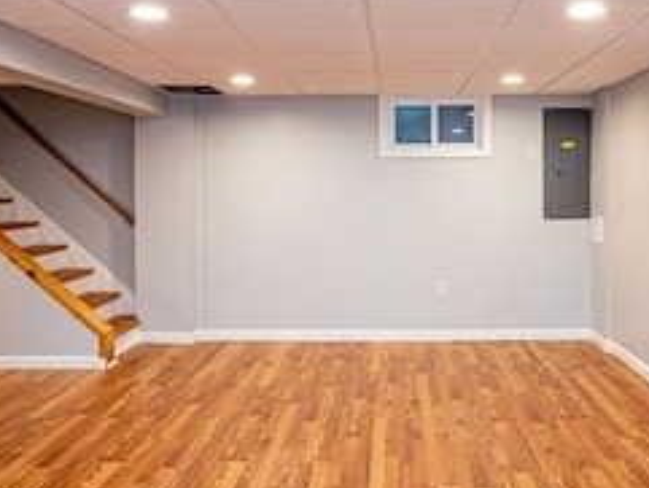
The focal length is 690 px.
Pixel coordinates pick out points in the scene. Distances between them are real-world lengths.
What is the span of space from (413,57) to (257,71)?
3.62 ft

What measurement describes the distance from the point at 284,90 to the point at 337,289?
181 centimetres

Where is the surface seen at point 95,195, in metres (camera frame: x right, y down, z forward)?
(-2.04, -0.46, 6.67)

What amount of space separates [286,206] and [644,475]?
382 centimetres

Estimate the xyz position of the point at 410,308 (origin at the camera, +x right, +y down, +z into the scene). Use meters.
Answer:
(0.81, 0.57, 6.09)

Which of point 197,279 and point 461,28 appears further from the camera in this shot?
point 197,279

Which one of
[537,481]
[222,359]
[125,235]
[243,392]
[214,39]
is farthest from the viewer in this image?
[125,235]

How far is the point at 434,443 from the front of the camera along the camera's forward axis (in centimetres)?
364

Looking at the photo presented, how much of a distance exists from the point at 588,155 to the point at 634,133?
3.20 feet

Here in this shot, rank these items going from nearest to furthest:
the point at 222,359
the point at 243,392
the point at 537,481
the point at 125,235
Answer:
the point at 537,481 → the point at 243,392 → the point at 222,359 → the point at 125,235

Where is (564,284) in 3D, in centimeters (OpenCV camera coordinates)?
(215, 35, 588)

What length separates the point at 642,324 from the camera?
471cm

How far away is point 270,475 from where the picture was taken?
3346 mm

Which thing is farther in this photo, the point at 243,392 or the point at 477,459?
the point at 243,392

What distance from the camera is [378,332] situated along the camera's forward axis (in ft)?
20.1

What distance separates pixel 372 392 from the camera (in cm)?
461

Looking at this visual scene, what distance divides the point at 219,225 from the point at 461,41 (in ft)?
10.6

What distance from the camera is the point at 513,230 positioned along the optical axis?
590 centimetres

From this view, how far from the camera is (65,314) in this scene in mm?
5474

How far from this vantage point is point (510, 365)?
202 inches

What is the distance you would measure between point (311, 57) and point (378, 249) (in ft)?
7.65

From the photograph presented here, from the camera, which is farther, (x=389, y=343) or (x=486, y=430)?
(x=389, y=343)

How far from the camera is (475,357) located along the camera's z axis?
5391 millimetres
